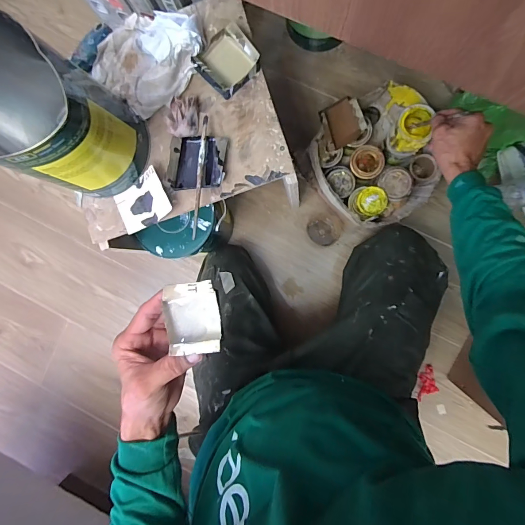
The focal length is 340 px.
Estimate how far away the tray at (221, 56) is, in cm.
51.8
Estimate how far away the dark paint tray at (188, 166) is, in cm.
52.4
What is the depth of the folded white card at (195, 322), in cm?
31.6
